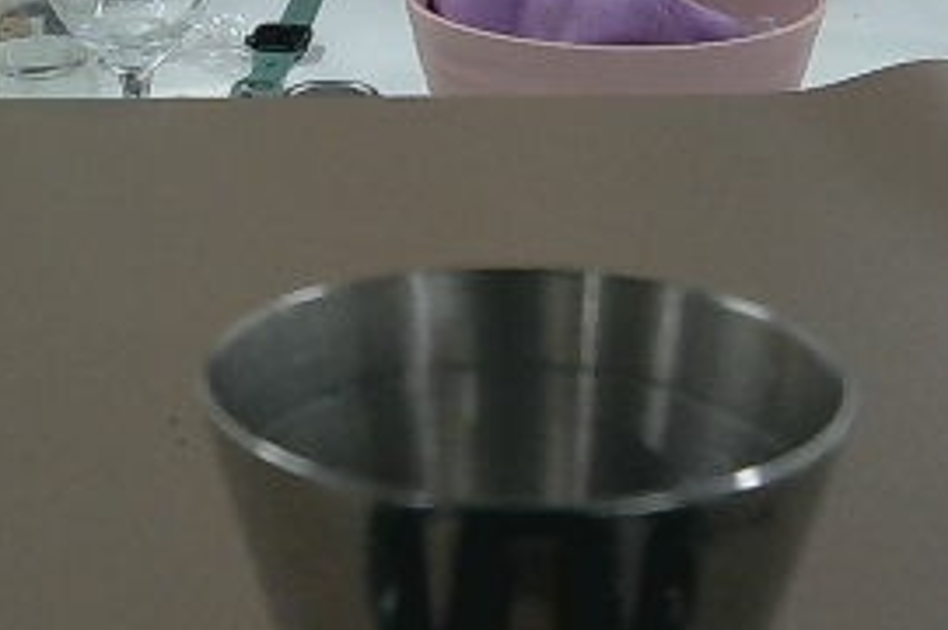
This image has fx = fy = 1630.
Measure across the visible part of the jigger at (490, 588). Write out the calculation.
True size ≈ 6.3 cm
Endpoints: (260, 588), (785, 588)
Size in pixels = 785 - 260 = 525 px
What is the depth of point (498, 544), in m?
0.170
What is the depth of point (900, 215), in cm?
49.2
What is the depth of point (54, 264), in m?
0.469
